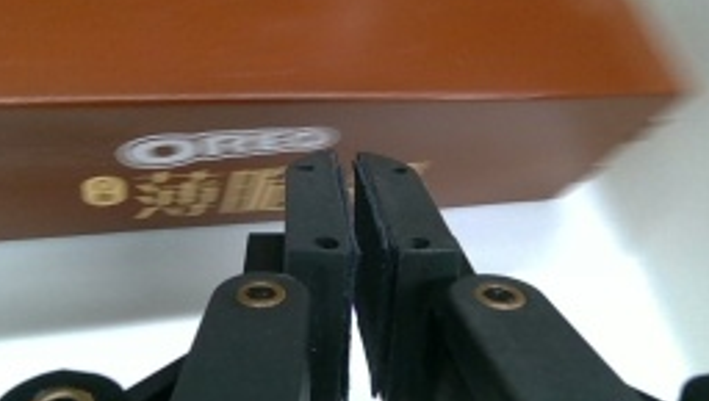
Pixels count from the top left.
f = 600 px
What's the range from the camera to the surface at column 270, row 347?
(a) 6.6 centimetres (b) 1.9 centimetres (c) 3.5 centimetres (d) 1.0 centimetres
a
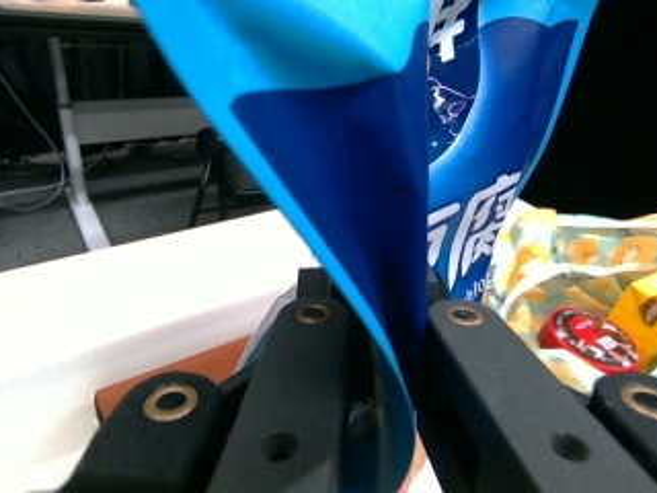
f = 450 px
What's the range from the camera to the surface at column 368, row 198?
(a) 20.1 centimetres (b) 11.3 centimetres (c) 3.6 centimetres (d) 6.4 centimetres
d
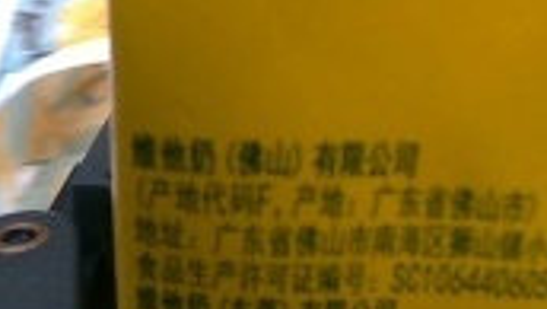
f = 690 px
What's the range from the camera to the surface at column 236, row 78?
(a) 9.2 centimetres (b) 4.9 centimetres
b
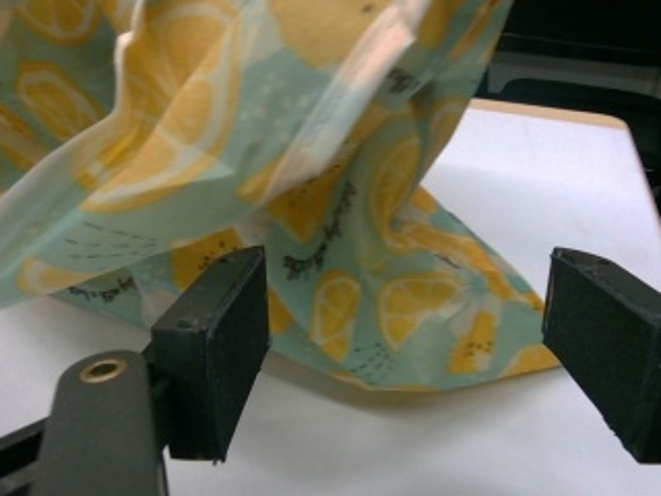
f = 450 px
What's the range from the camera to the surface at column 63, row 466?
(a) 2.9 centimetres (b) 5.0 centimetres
b
